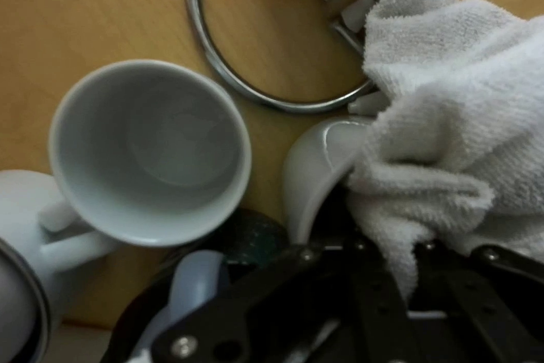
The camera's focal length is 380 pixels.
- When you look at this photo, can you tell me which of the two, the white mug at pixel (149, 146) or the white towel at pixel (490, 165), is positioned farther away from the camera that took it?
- the white mug
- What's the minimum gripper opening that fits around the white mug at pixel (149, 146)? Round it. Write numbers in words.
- eight centimetres
